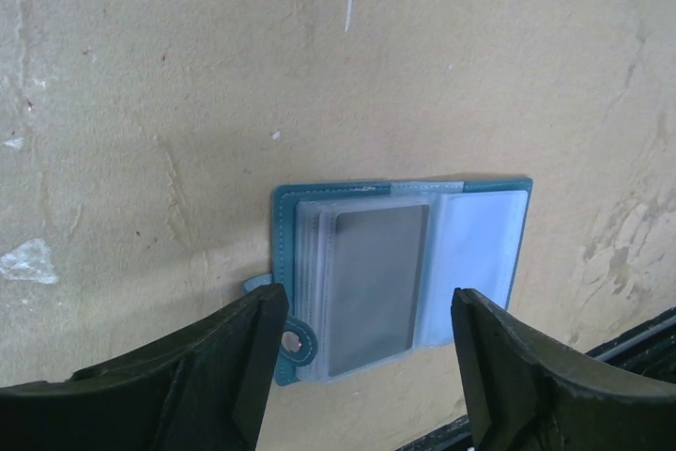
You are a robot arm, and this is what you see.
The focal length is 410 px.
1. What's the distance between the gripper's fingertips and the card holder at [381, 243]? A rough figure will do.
about 5cm
